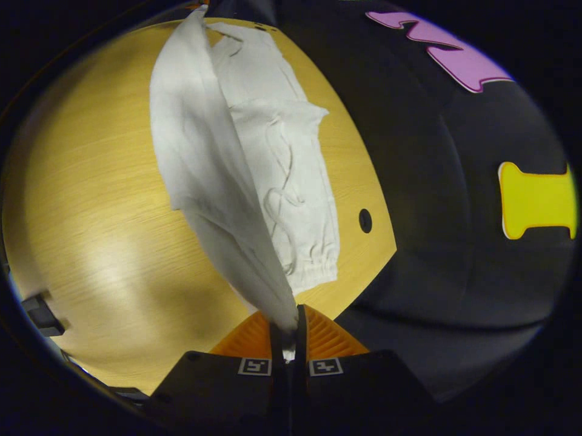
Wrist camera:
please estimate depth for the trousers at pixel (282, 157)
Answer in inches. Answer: 10.6 inches.
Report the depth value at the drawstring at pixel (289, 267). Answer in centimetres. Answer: 24.4 centimetres.
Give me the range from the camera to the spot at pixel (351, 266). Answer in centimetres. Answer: 32.0 centimetres.
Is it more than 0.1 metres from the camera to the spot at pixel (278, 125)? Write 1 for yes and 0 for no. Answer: 1
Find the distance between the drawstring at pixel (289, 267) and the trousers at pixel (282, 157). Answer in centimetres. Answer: 17.5 centimetres.
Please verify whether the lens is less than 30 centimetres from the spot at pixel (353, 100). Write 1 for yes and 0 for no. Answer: 0
